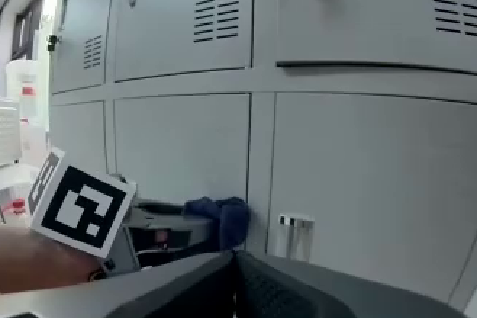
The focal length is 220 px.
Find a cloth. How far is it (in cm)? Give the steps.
Pixel: (231, 214)
Edge pixels: (203, 197), (244, 238)
Span in the image = sqrt((244 - 203)^2 + (238 - 197)^2) = 58 px
Actual span ≈ 7.4 cm
Depth = focal length * actual span / span in the image = 220 * 7.4 / 58 = 28.1 cm
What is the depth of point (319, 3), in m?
0.207
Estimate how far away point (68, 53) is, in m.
0.424
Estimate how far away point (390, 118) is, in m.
0.202
